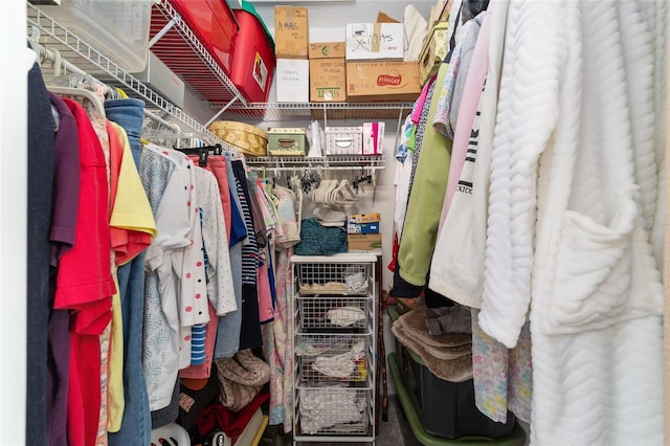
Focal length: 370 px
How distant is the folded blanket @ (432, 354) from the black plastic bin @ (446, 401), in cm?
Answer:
Around 18.4 centimeters.
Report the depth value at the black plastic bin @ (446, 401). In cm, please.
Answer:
Roughly 115.7 centimeters.
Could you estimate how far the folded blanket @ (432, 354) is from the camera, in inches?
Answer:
43.5 inches.
